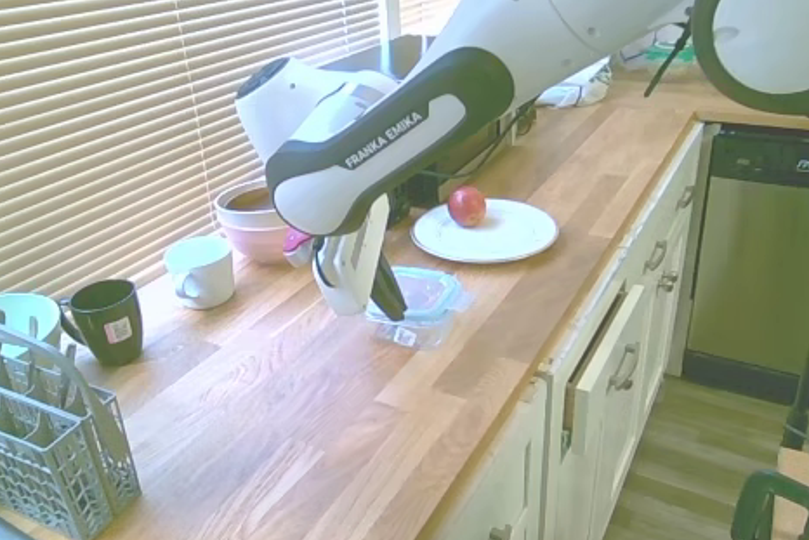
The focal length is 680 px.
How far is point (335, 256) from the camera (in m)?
0.71
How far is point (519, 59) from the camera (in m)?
0.48
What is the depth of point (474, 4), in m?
0.48
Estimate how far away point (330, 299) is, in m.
0.73
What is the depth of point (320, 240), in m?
0.71
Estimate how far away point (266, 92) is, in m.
0.65
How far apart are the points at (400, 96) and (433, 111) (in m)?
0.03
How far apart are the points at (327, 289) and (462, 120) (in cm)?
29.1
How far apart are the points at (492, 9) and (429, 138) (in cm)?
10.1
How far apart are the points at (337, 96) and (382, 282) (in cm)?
26.2
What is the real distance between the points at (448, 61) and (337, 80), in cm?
19.6
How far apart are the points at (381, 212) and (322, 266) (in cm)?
16.3
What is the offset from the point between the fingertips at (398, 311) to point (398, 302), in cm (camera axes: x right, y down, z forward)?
0.0, -1.3, -2.3
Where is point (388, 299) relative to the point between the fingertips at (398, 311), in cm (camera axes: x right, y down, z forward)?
-1.3, -1.8, -3.0
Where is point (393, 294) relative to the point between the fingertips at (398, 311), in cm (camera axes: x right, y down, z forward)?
-0.7, -2.4, -3.2
